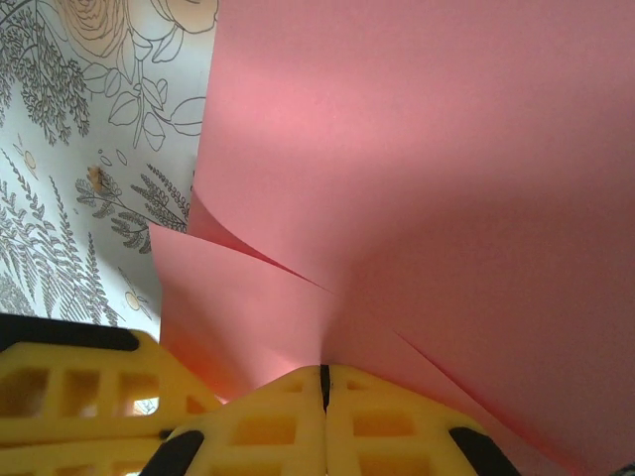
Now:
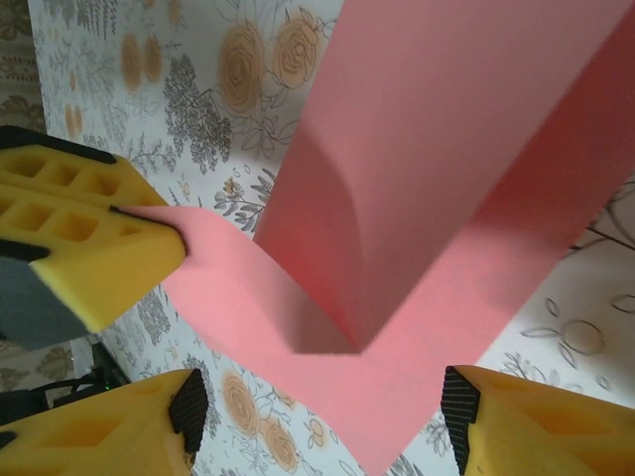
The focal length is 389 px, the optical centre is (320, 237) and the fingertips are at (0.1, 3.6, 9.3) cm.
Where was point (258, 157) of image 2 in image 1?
[138, 143]
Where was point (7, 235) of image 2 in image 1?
out of view
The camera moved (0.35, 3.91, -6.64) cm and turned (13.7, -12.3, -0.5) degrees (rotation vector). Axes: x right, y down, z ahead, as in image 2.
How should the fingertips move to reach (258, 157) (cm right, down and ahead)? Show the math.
In image 1: (138, 143)
Lens distortion: small
Corrected for the turn = (138, 143) rotated by (-13.7, 12.3, 0.5) degrees = (236, 240)
Parallax in y = 240 - 157 = 83 px
Pixels from centre = 240 - 237 = 3 px
Depth = (focal length · move down - pixels from centre · move ahead) / parallax = (389 · 3.91 - 3 · (-6.64)) / 83 = (1520.99 - (-19.92)) / 83 = 1540.91 / 83 = 18.6 cm
Right of the camera = (x - centre x) · depth / focal length = (258 - 320) · 18.6 / 389 = -3.0 cm
Down from the camera = (y - centre y) · depth / focal length = (157 - 237) · 18.6 / 389 = -3.8 cm
From the fingertips = (right, down, depth) - fingertips = (-3.0, -3.8, 18.6) - (0.1, 3.6, 9.3) = (-3.1, -7.4, 9.3) cm
If I closed now, would that point be between the fingertips? no
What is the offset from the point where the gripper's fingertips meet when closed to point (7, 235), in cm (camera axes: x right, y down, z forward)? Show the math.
In image 1: out of view, so can't triangulate
Depth ≈ 10.5 cm
Right of the camera ≈ -8.6 cm
Down from the camera ≈ -0.1 cm
From the fingertips = (right, down, depth) - fingertips = (-8.6, -0.1, 10.5) - (0.1, 3.6, 9.3) = (-8.7, -3.7, 1.2) cm
If I closed now, would that point be between the fingertips? no
